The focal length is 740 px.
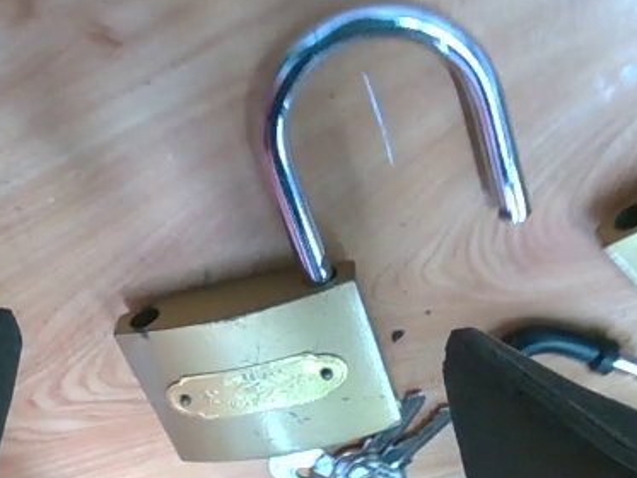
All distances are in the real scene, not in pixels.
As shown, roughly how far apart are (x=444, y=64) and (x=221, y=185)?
60 millimetres

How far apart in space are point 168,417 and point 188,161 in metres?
0.074

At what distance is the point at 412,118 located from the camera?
17.2 centimetres

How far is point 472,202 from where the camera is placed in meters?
0.183

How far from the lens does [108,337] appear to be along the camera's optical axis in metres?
0.208

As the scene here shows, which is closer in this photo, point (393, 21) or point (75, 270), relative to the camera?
point (393, 21)

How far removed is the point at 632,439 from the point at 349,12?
10.2cm

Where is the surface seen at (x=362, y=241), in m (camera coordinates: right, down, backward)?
(0.011, 0.001, -0.189)

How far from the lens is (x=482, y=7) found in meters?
0.159

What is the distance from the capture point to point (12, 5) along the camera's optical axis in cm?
15.9

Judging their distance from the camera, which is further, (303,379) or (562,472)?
(303,379)

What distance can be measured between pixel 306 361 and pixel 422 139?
0.204ft

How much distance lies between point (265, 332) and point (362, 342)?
0.025m

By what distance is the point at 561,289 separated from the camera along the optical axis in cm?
19.5

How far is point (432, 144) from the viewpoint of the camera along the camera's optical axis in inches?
6.89

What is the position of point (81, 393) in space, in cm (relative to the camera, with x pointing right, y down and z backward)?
(-7.3, 4.8, -22.0)

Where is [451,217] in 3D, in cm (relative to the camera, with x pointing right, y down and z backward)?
(3.2, -0.5, -18.5)

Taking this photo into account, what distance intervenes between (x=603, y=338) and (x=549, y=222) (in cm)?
3.6

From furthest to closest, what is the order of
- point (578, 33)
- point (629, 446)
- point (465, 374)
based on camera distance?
point (578, 33)
point (465, 374)
point (629, 446)

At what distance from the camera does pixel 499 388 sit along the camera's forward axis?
0.122m

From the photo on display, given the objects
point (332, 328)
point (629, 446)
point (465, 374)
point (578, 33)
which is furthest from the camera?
point (332, 328)

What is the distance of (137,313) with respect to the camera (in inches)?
7.74

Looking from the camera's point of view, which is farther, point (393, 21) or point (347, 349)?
point (347, 349)
